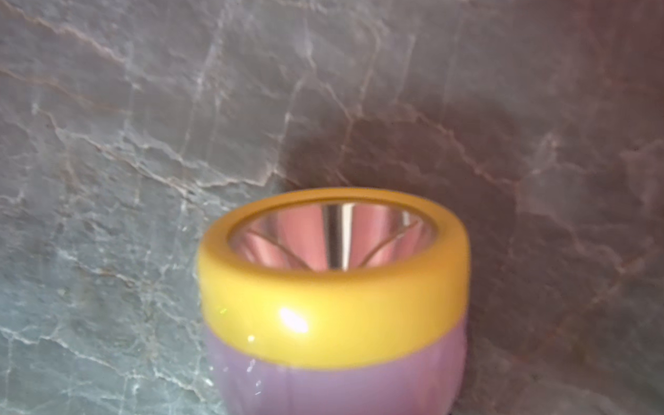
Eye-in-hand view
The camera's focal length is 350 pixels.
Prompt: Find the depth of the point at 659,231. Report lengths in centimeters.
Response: 8.0

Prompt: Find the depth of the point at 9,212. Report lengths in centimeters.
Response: 9.6

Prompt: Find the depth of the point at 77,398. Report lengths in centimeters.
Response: 10.7

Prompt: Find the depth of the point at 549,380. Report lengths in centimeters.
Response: 9.1

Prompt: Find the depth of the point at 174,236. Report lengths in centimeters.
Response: 9.2

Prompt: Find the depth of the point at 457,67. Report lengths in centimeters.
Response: 7.7

